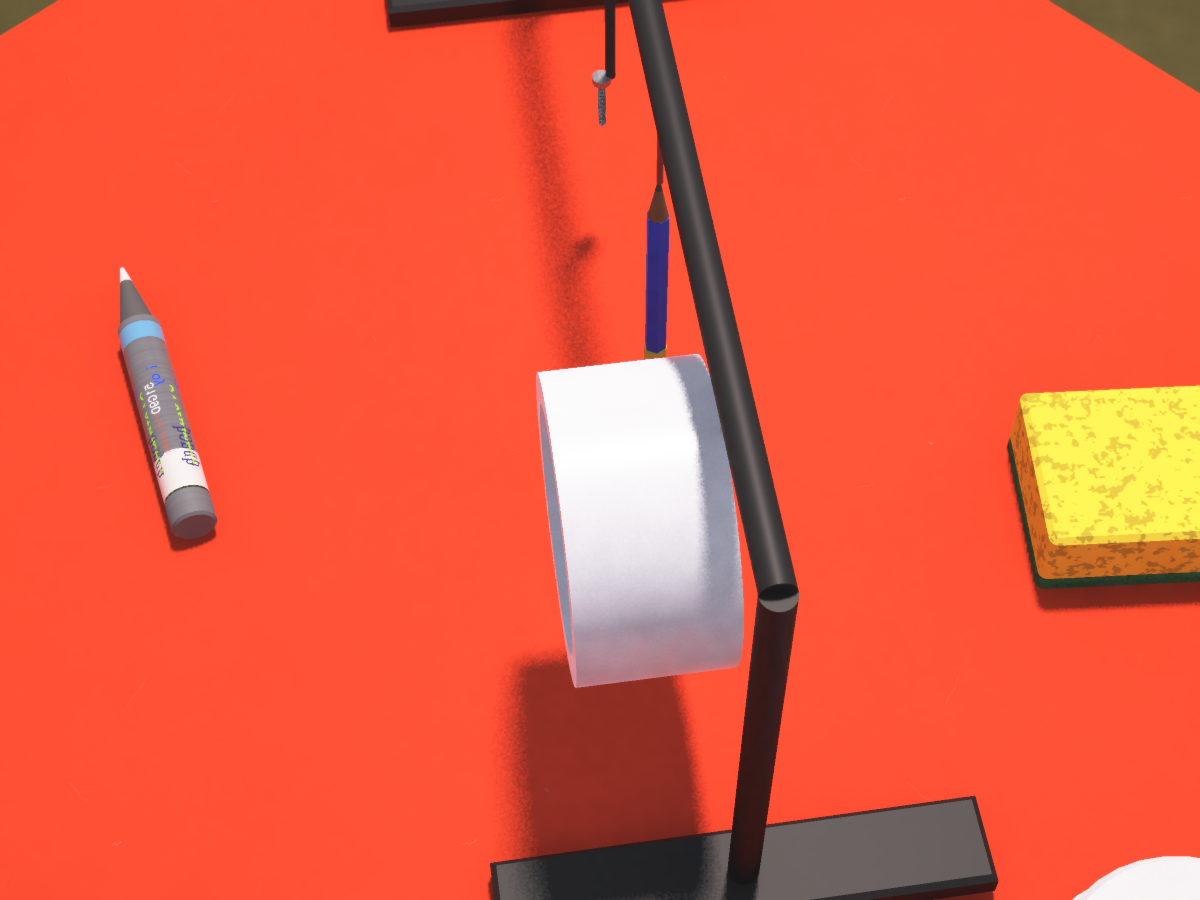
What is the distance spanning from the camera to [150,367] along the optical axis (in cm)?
74.3

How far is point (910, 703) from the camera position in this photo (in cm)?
67.9

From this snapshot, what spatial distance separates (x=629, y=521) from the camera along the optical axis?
0.54 meters

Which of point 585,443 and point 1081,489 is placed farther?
point 1081,489

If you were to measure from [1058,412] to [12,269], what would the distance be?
412 millimetres

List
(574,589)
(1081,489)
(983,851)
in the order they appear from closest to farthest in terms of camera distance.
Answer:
1. (574,589)
2. (983,851)
3. (1081,489)

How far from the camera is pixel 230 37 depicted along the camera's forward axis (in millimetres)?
865

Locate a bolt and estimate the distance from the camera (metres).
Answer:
[601,83], 0.737 metres

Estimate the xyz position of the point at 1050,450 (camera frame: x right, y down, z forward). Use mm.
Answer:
(159, 0, 698)

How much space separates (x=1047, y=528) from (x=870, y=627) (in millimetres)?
70

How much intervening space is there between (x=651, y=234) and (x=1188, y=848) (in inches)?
10.50

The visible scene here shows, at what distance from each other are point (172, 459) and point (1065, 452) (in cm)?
32.0

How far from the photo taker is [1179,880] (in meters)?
0.54

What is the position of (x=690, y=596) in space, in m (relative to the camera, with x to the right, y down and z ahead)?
(0.025, 0.041, 0.550)

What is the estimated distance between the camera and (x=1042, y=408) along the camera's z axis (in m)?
0.71

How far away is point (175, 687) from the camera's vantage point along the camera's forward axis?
685 mm

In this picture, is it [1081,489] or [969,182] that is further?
[969,182]

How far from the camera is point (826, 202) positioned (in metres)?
0.81
